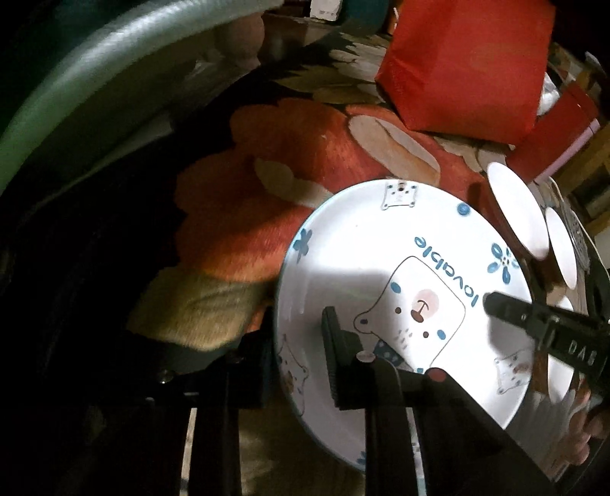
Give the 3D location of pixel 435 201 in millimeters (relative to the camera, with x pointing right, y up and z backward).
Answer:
(98, 40, -155)

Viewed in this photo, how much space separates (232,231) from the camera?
154 mm

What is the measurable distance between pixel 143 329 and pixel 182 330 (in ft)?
0.099

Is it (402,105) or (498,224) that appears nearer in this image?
(498,224)

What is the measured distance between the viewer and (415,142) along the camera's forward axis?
0.221 meters

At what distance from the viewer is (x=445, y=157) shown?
8.77 inches

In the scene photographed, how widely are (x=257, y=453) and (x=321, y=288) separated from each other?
0.115 m

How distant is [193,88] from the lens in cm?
19.0

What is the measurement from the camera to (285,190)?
0.561ft

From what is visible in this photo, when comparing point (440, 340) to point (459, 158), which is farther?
point (459, 158)

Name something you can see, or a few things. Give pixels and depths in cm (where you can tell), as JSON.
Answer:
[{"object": "red paper bag", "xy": [469, 57]}, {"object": "flowered tablecloth", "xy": [275, 214], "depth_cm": 16.3}]

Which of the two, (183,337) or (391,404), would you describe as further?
(183,337)

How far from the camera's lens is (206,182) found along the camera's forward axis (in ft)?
0.537

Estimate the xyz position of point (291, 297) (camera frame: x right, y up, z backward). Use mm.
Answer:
(-7, -21, -117)

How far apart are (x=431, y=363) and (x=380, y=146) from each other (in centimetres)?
19.5

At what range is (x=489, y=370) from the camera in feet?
0.383

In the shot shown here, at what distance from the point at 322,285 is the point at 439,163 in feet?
0.659

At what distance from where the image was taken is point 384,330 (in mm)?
135
